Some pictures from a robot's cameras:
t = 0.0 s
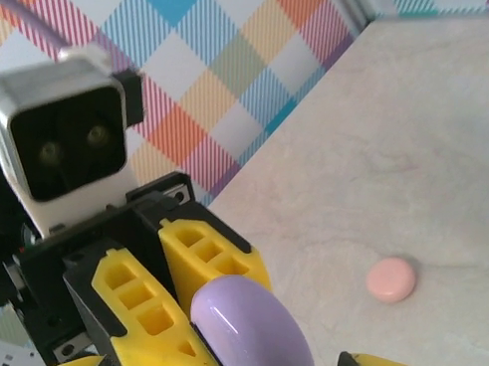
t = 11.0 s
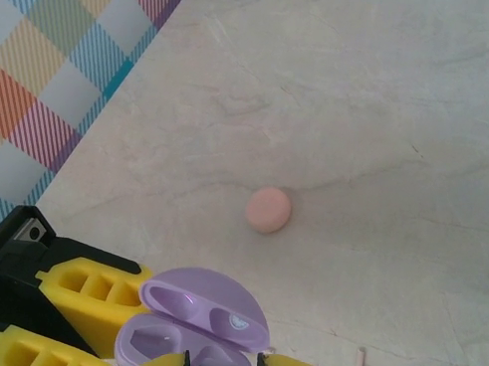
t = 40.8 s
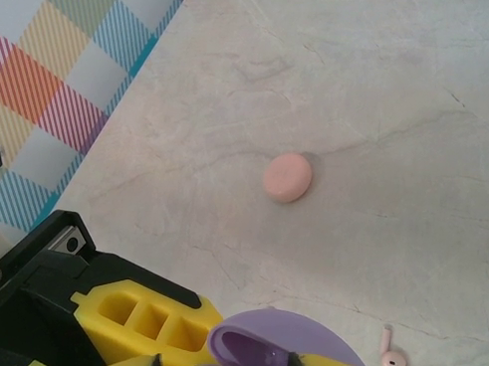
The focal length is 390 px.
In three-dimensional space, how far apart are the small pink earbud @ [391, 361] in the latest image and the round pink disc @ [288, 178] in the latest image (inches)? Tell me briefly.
Approximately 7.1 in.
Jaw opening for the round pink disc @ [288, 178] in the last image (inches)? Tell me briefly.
Around 2.0 in, I'd say.
